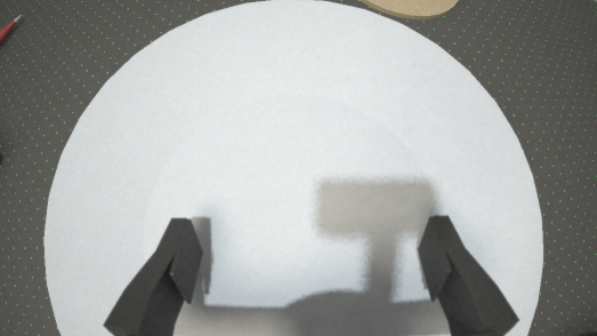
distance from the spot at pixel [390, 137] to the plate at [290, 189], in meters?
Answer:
About 0.059 m.
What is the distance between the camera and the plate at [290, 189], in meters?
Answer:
About 0.163 m.
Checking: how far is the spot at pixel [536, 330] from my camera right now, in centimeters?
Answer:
About 14.6 cm.
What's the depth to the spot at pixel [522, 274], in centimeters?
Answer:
About 13.9 cm.
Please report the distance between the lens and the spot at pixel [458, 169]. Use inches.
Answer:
About 6.4 in.
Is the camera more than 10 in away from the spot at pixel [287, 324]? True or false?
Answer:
False.
